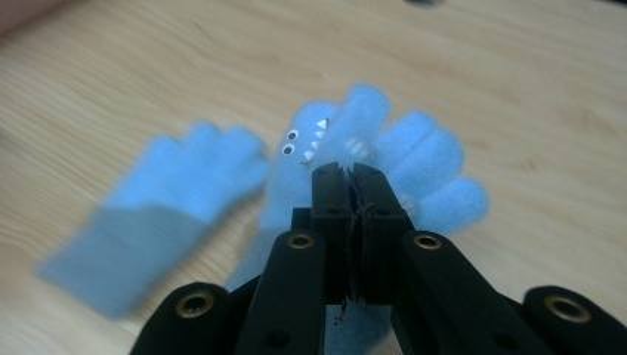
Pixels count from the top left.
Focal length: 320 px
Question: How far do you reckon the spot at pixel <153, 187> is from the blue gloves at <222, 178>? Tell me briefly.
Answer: They're about 0.041 m apart.

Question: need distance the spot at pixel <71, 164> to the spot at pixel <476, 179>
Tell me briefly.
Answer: Around 0.267 m, point to point.

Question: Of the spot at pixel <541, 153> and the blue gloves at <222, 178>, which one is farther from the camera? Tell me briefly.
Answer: The farther one is the spot at pixel <541, 153>.

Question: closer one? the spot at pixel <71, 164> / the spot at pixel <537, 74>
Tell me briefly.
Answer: The spot at pixel <71, 164> is the nearer one.

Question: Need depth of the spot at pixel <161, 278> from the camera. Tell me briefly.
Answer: About 0.169 m from the camera.

